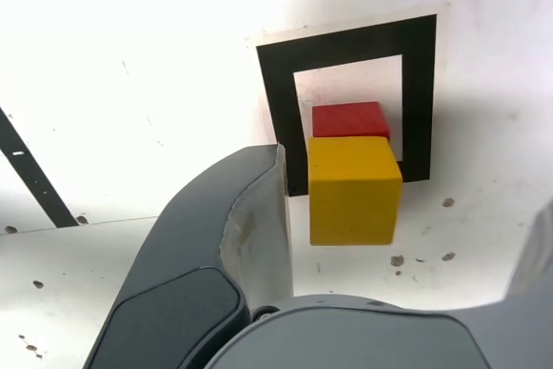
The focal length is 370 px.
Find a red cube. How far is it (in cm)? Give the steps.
Position in the image: (355, 119)
Endpoints: (312, 120), (385, 120)
Size in pixels = 385 − 312 = 73 px
True size ≈ 4.0 cm
Distance from the camera = focal length × true size / size in pixels = 370 × 4.0 / 73 = 20.3 cm
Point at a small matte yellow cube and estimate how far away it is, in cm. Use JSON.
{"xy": [355, 182], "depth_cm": 16.1}
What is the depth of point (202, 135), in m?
0.24
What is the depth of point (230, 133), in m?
0.24
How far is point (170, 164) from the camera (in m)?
0.26
